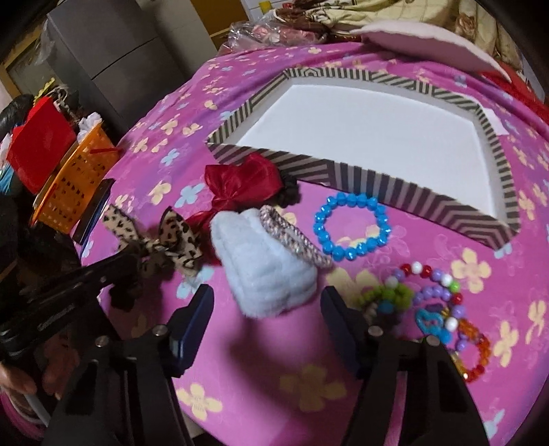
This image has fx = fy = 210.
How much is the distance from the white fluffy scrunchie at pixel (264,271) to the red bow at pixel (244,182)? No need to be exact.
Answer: About 10 cm.
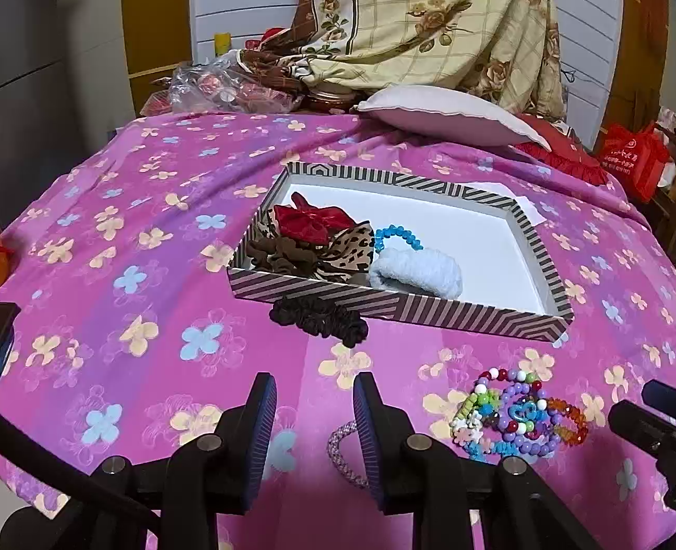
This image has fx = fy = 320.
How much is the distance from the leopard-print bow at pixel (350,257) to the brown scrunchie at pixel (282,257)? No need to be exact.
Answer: About 6 cm.
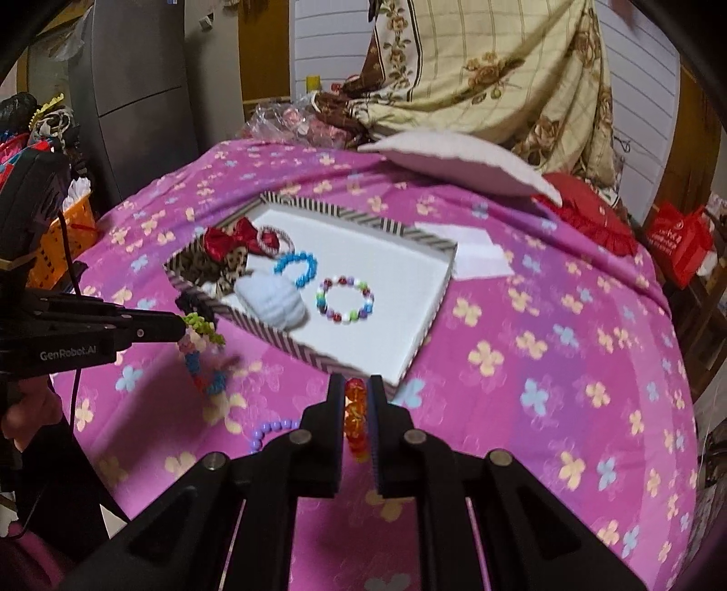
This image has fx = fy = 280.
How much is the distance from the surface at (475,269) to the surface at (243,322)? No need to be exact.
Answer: About 31 cm.
